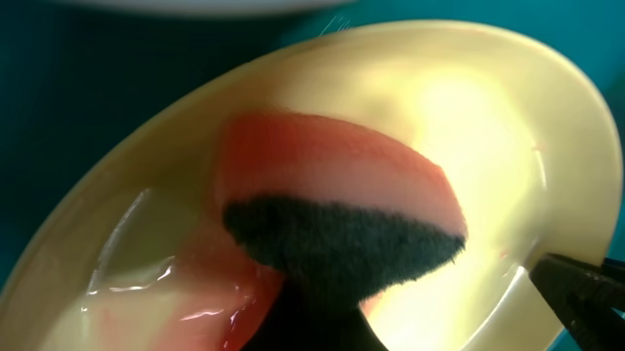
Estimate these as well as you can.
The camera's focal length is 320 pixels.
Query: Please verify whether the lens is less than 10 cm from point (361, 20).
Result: yes
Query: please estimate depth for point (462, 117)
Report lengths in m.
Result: around 0.100 m
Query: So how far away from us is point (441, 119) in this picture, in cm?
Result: around 9.8 cm
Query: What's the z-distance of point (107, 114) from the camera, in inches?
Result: around 2.8 in
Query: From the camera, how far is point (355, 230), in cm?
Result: around 8.1 cm
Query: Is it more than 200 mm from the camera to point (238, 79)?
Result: no
